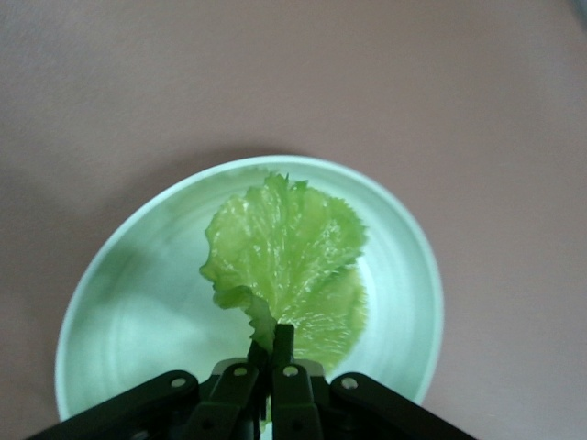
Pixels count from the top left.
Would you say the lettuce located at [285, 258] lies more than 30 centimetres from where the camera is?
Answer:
No
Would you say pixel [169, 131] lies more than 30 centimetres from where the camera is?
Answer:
No
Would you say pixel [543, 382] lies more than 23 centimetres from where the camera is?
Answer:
Yes
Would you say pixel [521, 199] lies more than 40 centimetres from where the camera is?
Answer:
No
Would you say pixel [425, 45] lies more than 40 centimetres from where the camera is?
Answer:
No
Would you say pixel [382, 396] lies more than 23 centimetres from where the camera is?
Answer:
No
